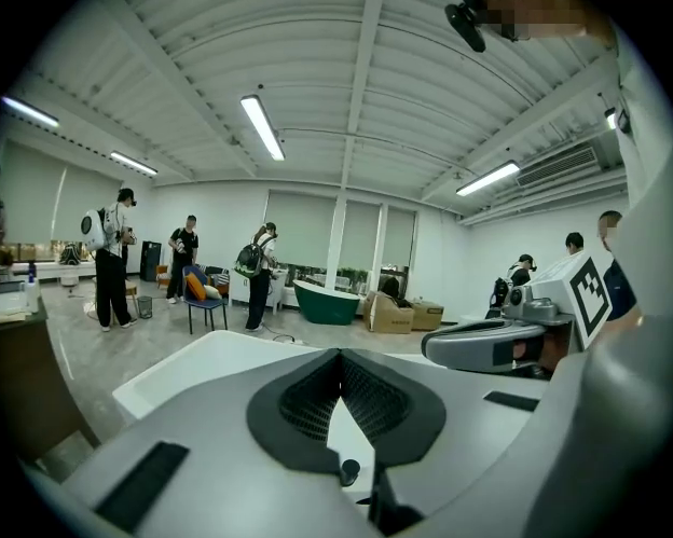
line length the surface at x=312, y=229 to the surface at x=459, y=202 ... 3.34 m
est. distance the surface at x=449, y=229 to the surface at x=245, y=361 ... 4.33 m
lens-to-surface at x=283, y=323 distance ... 2.41 m
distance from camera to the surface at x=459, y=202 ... 2.98 m
